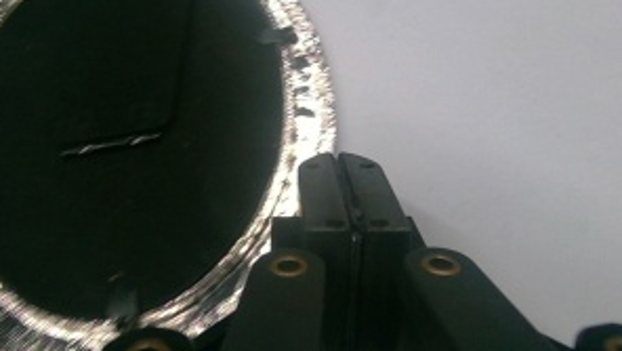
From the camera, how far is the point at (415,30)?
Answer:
about 16.5cm
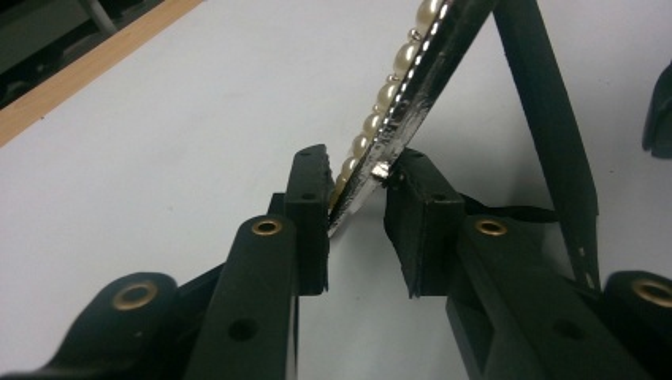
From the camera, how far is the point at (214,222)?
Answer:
about 18.7cm
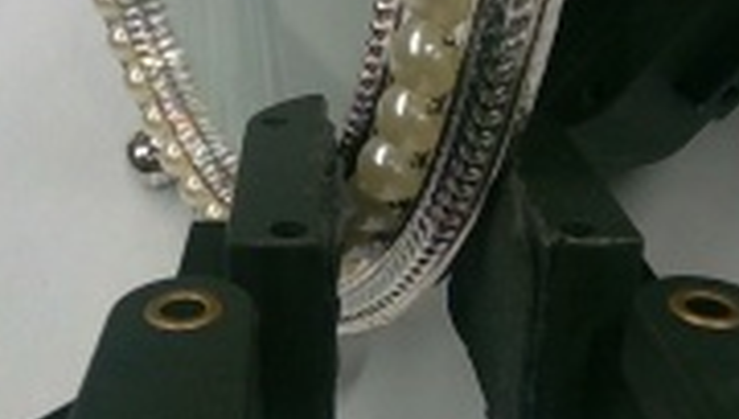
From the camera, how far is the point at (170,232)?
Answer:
about 17.8cm
